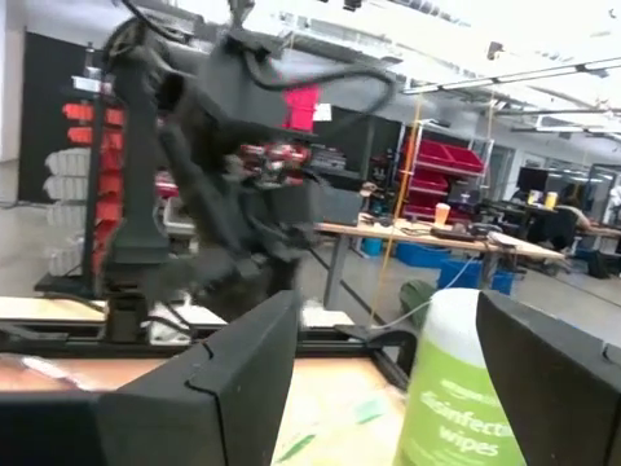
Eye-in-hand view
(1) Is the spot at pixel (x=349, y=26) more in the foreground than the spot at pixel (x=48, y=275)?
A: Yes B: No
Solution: B: No
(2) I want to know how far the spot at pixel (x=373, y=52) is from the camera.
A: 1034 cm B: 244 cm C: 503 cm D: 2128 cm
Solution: C: 503 cm
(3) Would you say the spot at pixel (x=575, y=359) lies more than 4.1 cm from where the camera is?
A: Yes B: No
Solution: A: Yes
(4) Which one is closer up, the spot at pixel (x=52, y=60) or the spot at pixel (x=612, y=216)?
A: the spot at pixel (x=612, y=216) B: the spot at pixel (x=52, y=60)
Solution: B: the spot at pixel (x=52, y=60)
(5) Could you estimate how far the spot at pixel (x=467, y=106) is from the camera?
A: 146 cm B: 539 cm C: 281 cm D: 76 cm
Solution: B: 539 cm
